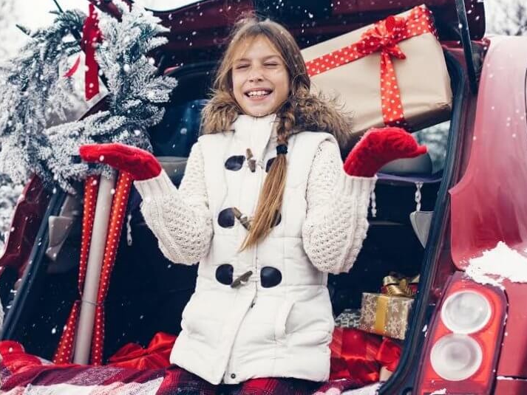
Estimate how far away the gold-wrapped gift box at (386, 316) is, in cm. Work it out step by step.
Edges: (360, 309), (408, 319)
Physical size: about 14.9 cm
Size in pixels = sqrt((408 - 360)^2 + (319 - 309)^2) = 49 px
Focal length: about 970 px
Distance from the camera = focal length * physical size / size in pixels = 970 * 14.9 / 49 = 295.0 cm
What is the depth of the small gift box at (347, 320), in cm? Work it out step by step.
Edges: (335, 318), (360, 318)
Physical size: about 8.5 cm
Size in pixels = 360 - 335 = 25 px
Distance from the camera = focal length * physical size / size in pixels = 970 * 8.5 / 25 = 329.8 cm
